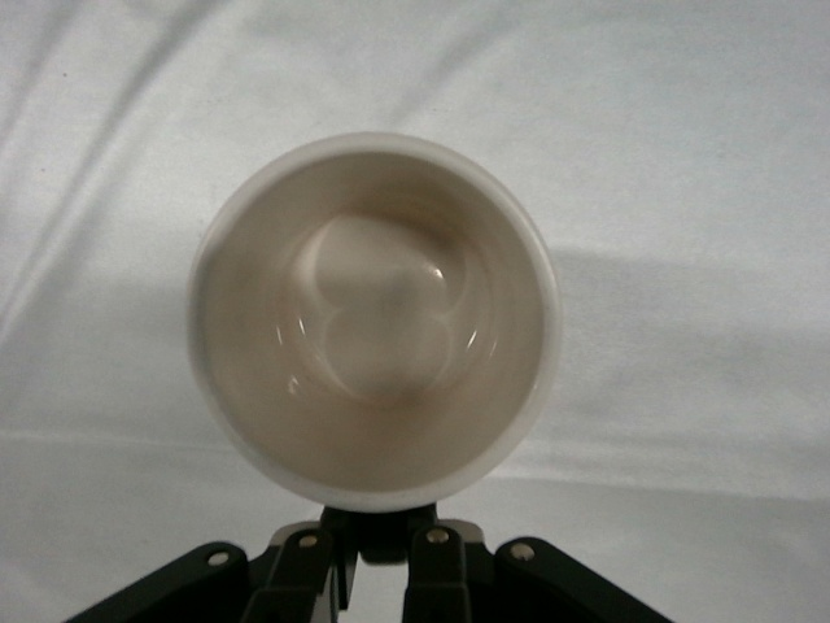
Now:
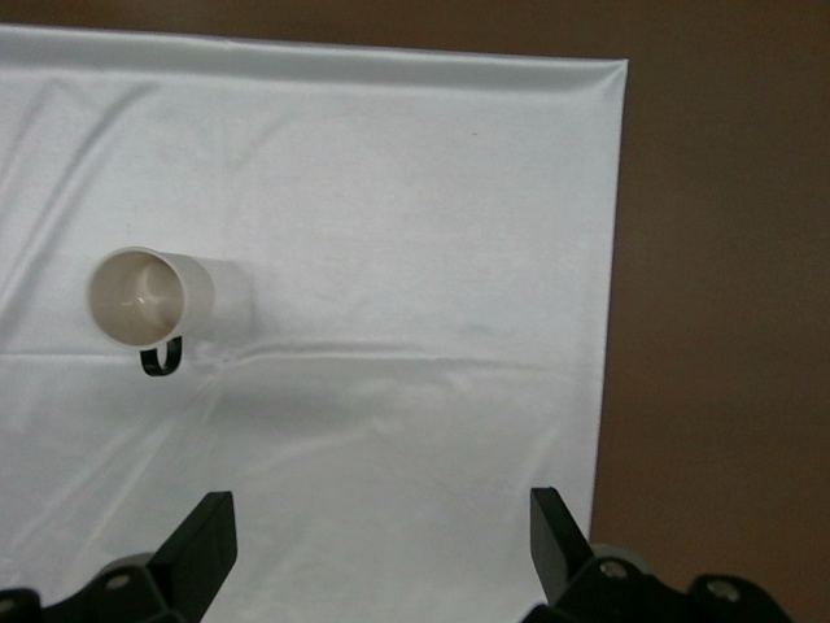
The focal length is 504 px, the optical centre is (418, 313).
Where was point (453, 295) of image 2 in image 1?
[796, 379]
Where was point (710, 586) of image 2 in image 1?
on the gripper
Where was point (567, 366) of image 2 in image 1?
out of view
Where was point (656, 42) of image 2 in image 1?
out of view
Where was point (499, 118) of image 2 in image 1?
out of view
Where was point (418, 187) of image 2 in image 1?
[742, 167]
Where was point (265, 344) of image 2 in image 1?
hidden
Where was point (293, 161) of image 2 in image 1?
[501, 113]
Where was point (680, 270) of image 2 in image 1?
out of view
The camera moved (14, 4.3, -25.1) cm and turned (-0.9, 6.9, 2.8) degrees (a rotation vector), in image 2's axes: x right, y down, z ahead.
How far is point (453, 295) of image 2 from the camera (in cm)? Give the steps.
In image 1: (796, 379)
Lens distortion: small
Without the rotation = (796, 379) rotated by (0.9, -6.9, -2.8) degrees = (710, 351)
Shift in x = 710 - 453 = 257 px
Pixels from centre = 710 - 418 = 292 px
Depth = (focal length * move right - pixels from centre * move ahead) / shift = (504 * 14 - 292 * (-25.1)) / 257 = (7056 - (-7329.2)) / 257 = 14385.2 / 257 = 56.0 cm
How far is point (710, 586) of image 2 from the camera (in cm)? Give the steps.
In image 1: it moves with the camera, so can't triangulate
Depth by eye: about 9.8 cm
